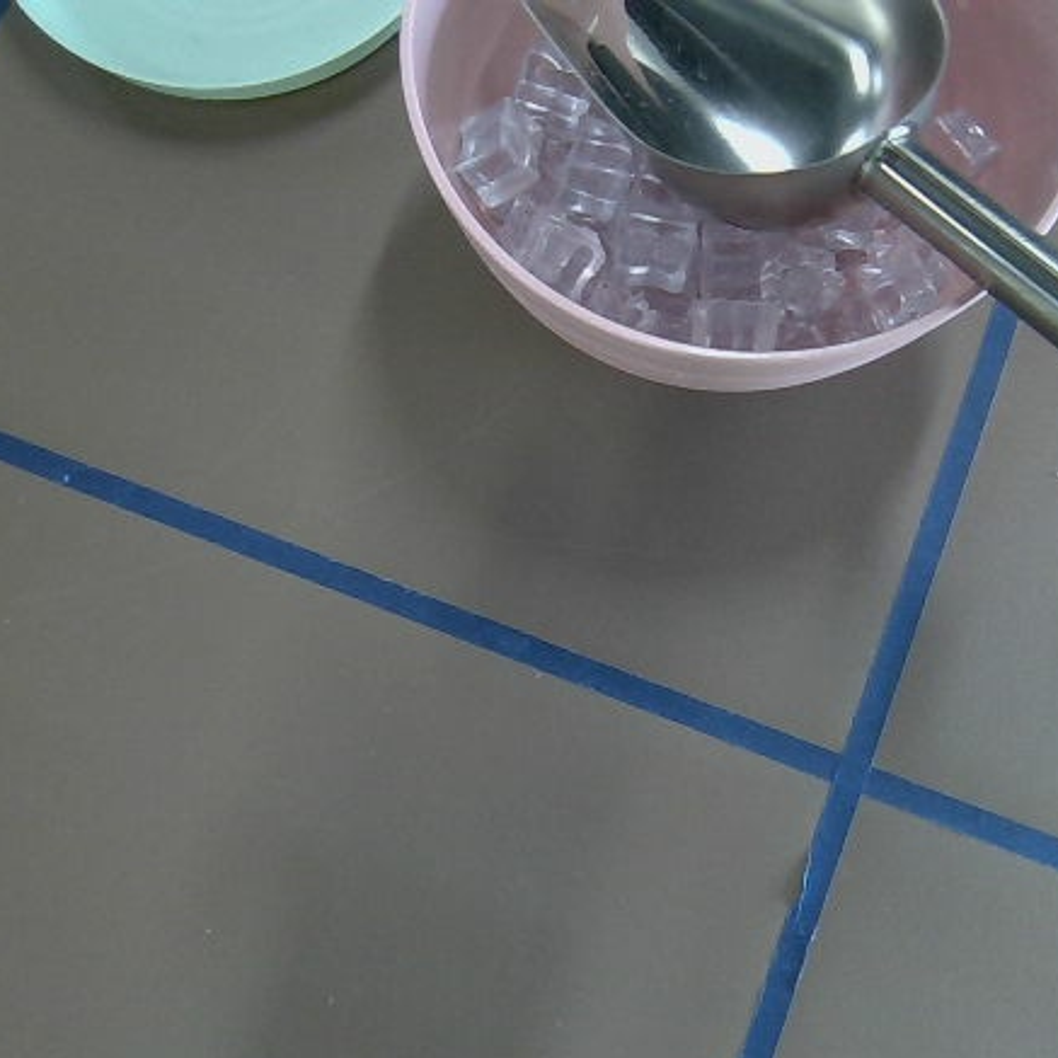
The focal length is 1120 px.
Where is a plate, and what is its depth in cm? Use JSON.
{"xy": [221, 49], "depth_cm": 41.6}
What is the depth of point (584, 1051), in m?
0.352
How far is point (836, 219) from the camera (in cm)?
33.2
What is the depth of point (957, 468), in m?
0.389
